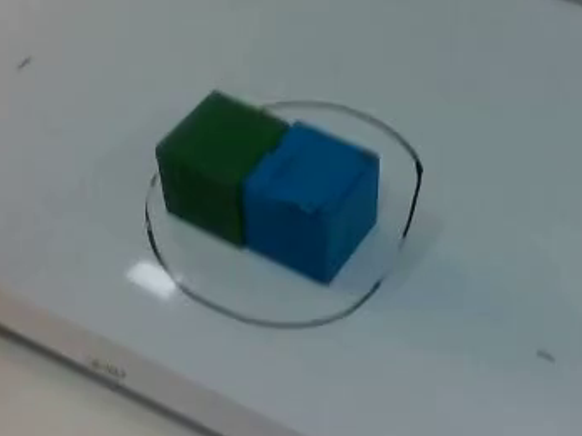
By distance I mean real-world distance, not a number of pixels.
the point at column 268, row 366 → the point at column 439, row 24 length	28 centimeters.
which farther the point at column 62, row 291 vs the point at column 439, row 24	The point at column 439, row 24.
the point at column 62, row 291 distance from the point at column 574, row 294	25 centimeters.
